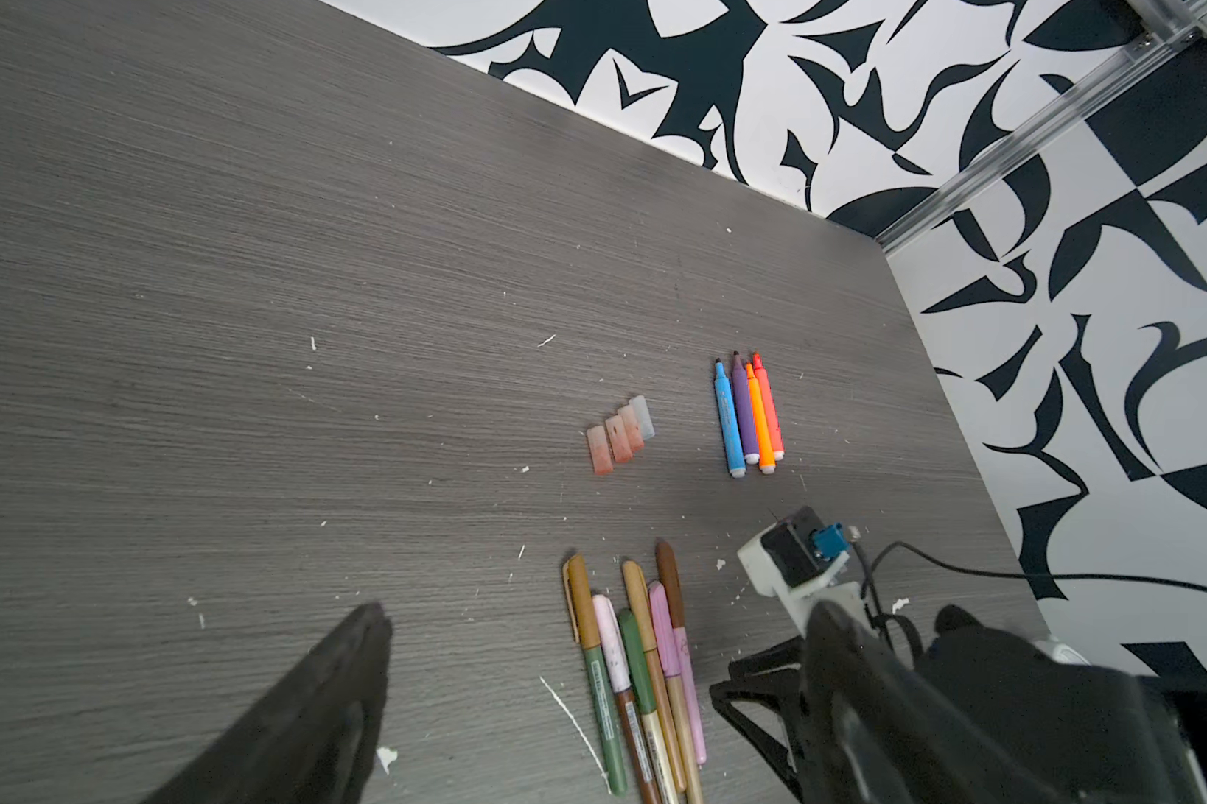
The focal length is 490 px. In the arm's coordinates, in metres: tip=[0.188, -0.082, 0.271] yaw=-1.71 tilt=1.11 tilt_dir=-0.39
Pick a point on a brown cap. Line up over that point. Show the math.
Brown cap: at (660, 551)
Spot straight below the gripper: (387, 682)
Error right in the image ~ 0.196 m
Error up in the image ~ 0.086 m
Image right, in the arm's axes = (cos(yaw), sin(yaw)) = (cos(-1.71), sin(-1.71)) = (-0.139, -0.990)
Image up, in the arm's axes = (-sin(yaw), cos(yaw)) = (0.990, -0.139)
Move = error right * image right + error up * image up = 0.196 * (-0.139, -0.990) + 0.086 * (0.990, -0.139) = (0.058, -0.206) m
New position = tip + move = (0.188, -0.082) + (0.058, -0.206) = (0.246, -0.288) m
Length of the move = sqrt(0.058**2 + (-0.206)**2) = 0.214 m
Lined up to begin with (within 0.02 m)? 0.214 >= 0.02, so no
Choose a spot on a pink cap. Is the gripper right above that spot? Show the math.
Pink cap: at (670, 658)
Spot straight below the gripper: (387, 682)
Error right in the image ~ 0.195 m
Error up in the image ~ 0.013 m
Image right, in the arm's axes = (cos(yaw), sin(yaw)) = (cos(-1.71), sin(-1.71)) = (-0.139, -0.990)
Image up, in the arm's axes = (-sin(yaw), cos(yaw)) = (0.990, -0.139)
Move = error right * image right + error up * image up = 0.195 * (-0.139, -0.990) + 0.013 * (0.990, -0.139) = (-0.014, -0.195) m
New position = tip + move = (0.188, -0.082) + (-0.014, -0.195) = (0.174, -0.277) m
Length of the move = sqrt((-0.014)**2 + (-0.195)**2) = 0.196 m
Lined up (within 0.02 m)? 0.196 >= 0.02, so no
